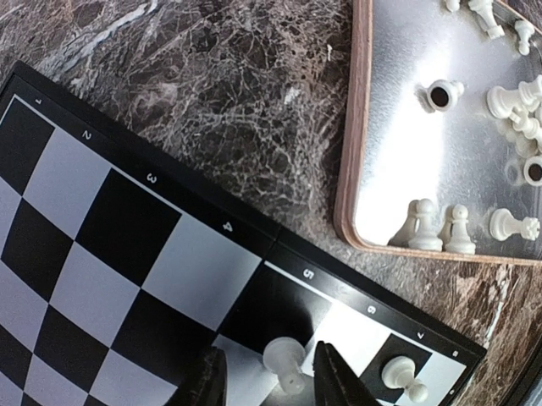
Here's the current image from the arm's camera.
From the camera's viewpoint, the closer of point x=384, y=129 and point x=20, y=190 is point x=20, y=190.
Between point x=130, y=379 and point x=481, y=149, the lens is nearest to point x=130, y=379.
The distance between the lens and point x=453, y=380 is 0.111 m.
Looking through the camera, point x=499, y=202 is about 0.127 m away.
The distance of point x=384, y=129 from point x=20, y=190 is about 0.158 m.
